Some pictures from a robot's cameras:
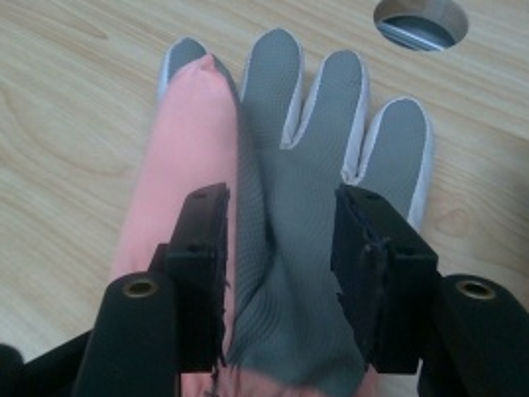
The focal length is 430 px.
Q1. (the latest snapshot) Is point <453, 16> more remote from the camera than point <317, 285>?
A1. yes

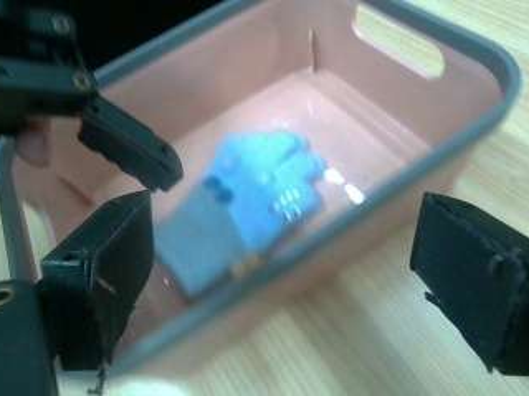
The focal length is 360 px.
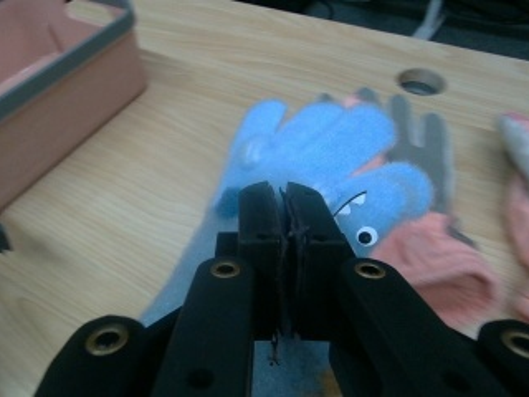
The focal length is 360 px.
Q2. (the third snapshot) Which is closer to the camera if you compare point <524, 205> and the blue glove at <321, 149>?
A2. the blue glove at <321, 149>

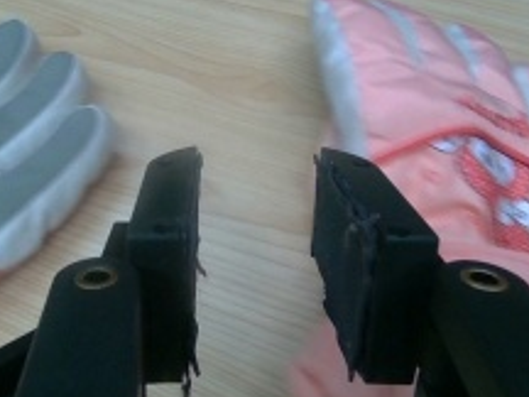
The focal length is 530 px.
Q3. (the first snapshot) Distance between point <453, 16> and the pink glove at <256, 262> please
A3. 8.1 inches

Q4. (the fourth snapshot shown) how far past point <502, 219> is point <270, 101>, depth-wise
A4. 2.7 inches

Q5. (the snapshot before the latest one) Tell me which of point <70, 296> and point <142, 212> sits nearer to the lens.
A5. point <70, 296>

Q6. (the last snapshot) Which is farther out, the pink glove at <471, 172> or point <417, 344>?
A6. the pink glove at <471, 172>

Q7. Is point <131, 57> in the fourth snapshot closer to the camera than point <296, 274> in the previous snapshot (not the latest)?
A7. no

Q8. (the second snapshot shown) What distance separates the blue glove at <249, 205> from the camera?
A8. 9.5 inches

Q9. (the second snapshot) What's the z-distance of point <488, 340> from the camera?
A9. 2.8 inches

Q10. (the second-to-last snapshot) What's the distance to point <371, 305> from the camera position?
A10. 2.4 inches

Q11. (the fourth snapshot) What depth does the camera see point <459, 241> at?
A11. 6.7 inches

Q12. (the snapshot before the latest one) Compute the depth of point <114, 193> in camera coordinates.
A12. 12.3 inches

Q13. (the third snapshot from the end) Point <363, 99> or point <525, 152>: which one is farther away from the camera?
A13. point <363, 99>

